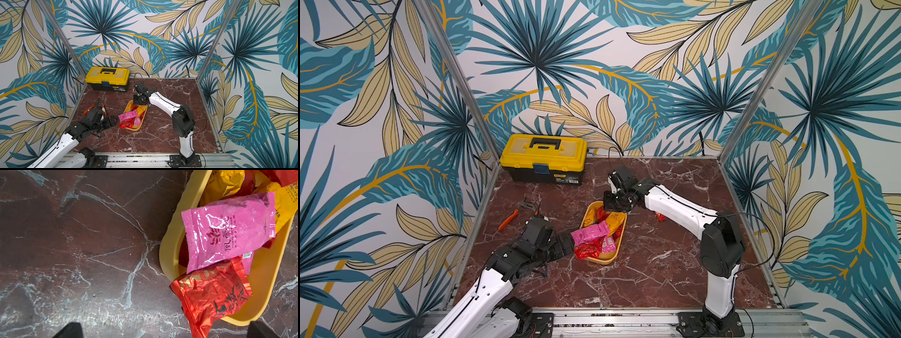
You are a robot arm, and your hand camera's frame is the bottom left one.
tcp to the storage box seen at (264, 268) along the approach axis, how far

5.6 in.

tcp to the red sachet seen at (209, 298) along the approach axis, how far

2.0 in.

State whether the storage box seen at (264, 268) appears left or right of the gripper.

Right.

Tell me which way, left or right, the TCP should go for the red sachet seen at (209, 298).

Right.

